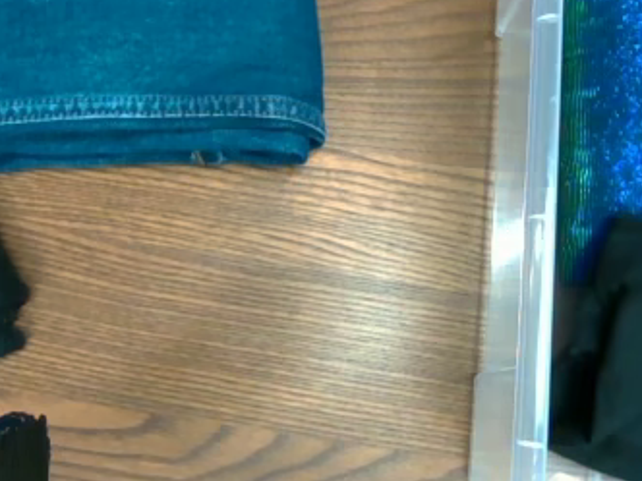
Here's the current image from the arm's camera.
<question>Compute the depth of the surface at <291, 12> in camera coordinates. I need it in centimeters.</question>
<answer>32.8 cm</answer>
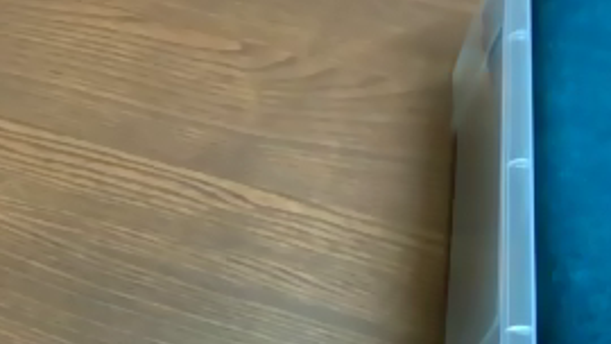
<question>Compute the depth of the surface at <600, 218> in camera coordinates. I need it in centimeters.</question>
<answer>33.8 cm</answer>
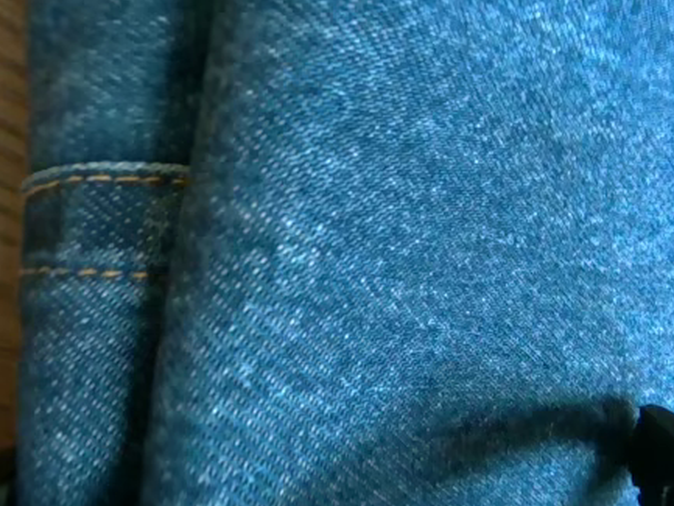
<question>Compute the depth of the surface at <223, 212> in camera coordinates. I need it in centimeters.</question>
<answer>7.1 cm</answer>
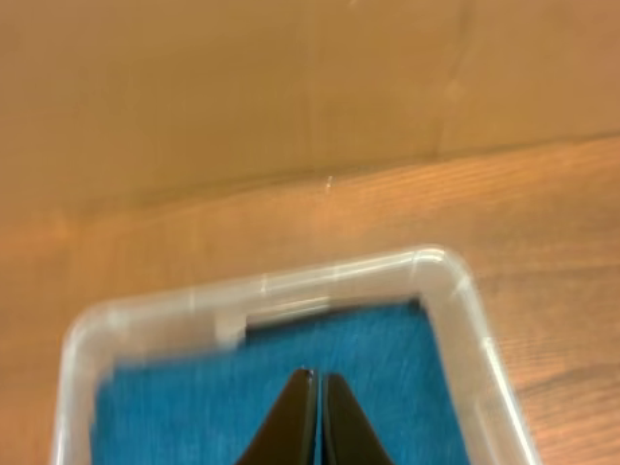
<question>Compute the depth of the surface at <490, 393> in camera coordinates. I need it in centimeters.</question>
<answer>27.0 cm</answer>
